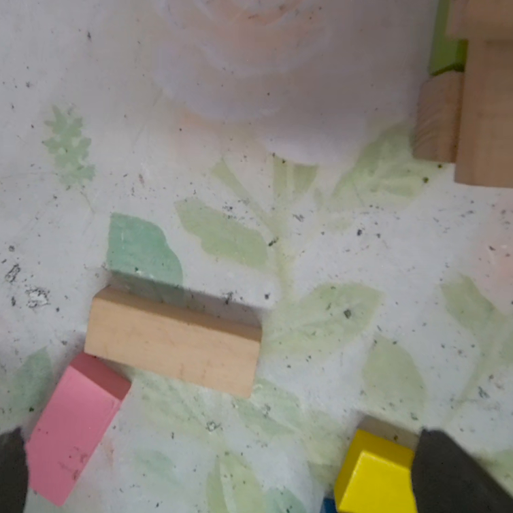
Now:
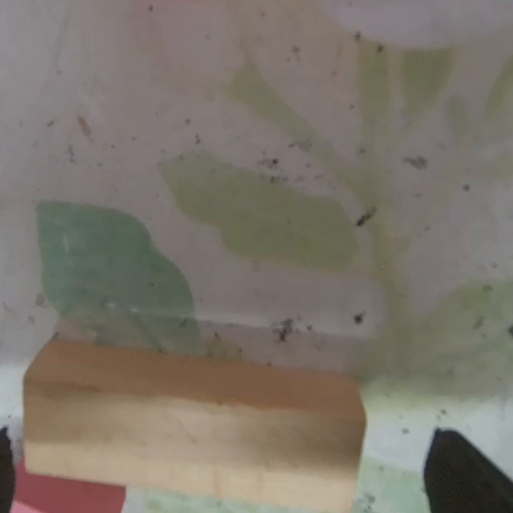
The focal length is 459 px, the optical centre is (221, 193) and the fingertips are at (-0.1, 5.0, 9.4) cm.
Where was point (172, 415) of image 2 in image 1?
[164, 328]
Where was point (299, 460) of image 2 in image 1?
[225, 361]
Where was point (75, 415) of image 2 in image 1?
[114, 322]
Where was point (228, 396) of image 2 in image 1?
[193, 322]
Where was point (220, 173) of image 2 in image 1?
[203, 210]
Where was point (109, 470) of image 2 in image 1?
[126, 355]
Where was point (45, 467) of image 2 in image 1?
[93, 349]
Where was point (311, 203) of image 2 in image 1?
[247, 231]
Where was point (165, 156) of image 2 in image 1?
[178, 199]
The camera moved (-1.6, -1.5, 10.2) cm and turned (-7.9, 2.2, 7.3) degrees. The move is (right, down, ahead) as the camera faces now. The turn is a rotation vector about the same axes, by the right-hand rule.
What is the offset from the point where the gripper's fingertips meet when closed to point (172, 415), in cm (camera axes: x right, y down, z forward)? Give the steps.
Same point in image 1: (164, 328)
Lens distortion: small
Corrected for the turn = (164, 328) rotated by (7.9, -2.2, -7.3) degrees = (161, 269)
Shift in y = 269 - 415 = -146 px
Pixels from centre = 269 - 193 = 76 px
Depth = (focal length × move down - pixels from centre × move ahead) / shift = (459 × (-1.5) - 76 × 10.2) / (-146) = (-688.5 - 775.2) / (-146) = -1463.7 / (-146) = 10.0 cm
Right of the camera ≈ -1.1 cm
Down from the camera ≈ 4.5 cm
From the fingertips = (right, down, depth) - fingertips = (-1.1, 4.5, 10.0) - (-0.1, 5.0, 9.4) = (-1.0, -0.5, 0.6) cm
Between the fingers? maybe
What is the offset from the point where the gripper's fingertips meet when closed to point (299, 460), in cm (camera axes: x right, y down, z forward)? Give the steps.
Same point in image 1: (225, 361)
Lens distortion: small
Corrected for the turn = (225, 361) rotated by (7.9, -2.2, -7.3) degrees = (224, 292)
Shift in y = 292 - 460 = -168 px
Pixels from centre = 292 - 193 = 99 px
Depth = (focal length × move down - pixels from centre × move ahead) / shift = (459 × (-1.5) - 99 × 10.2) / (-168) = (-688.5 - 1009.8) / (-168) = -1698.3 / (-168) = 10.1 cm
Right of the camera ≈ 1.7 cm
Down from the camera ≈ 5.5 cm
From the fingertips = (right, down, depth) - fingertips = (1.7, 5.5, 10.1) - (-0.1, 5.0, 9.4) = (1.8, 0.5, 0.7) cm
Between the fingers? yes
